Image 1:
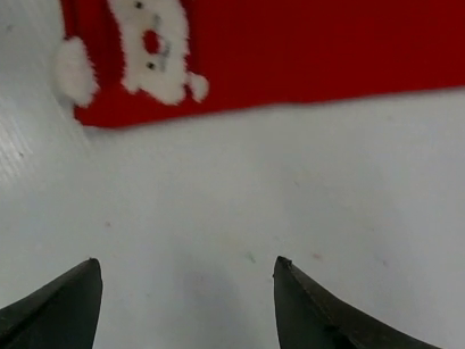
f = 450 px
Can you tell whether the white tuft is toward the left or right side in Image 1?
left

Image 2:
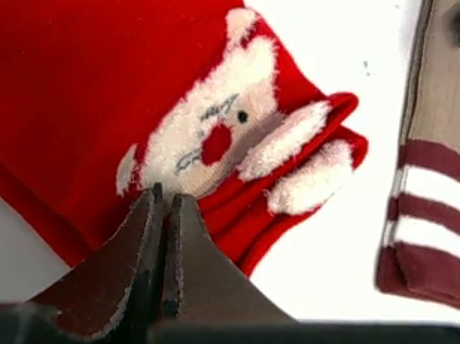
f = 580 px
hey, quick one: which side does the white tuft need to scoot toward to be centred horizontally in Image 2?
left

